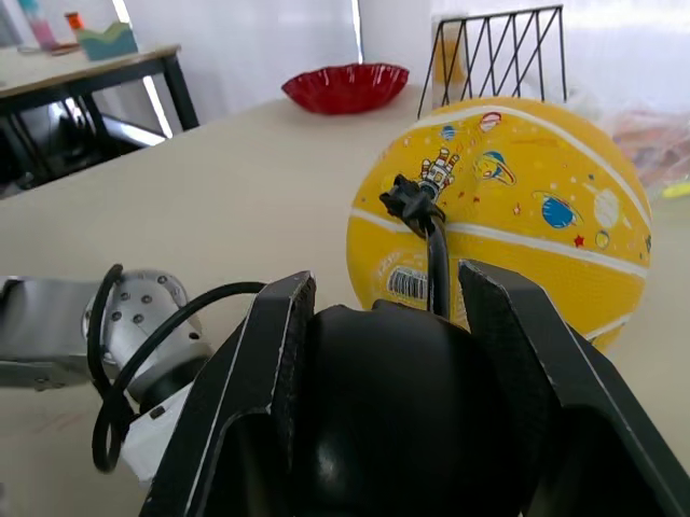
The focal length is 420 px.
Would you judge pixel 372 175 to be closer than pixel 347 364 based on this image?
No

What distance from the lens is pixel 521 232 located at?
0.18 metres

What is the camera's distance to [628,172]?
20.5 centimetres

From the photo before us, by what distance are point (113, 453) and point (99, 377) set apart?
0.04 metres

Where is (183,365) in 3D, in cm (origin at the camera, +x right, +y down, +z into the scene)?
(-8.7, 5.8, 22.8)

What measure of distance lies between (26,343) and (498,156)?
0.842 ft

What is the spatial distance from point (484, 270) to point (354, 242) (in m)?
0.16

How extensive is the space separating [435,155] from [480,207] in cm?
4.9

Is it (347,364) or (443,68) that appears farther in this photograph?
(443,68)

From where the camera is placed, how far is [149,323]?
23.1cm

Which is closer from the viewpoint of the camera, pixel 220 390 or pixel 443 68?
pixel 220 390

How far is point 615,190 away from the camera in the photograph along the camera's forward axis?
19.0cm

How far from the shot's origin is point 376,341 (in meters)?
0.08

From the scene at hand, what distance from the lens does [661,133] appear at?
47.9 cm

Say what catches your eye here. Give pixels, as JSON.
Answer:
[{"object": "needle fitting", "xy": [409, 201]}]

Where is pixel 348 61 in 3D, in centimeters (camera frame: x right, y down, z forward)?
(0.9, -50.1, 107.8)

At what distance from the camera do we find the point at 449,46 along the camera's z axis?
64.0cm

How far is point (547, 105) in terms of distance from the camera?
212 mm
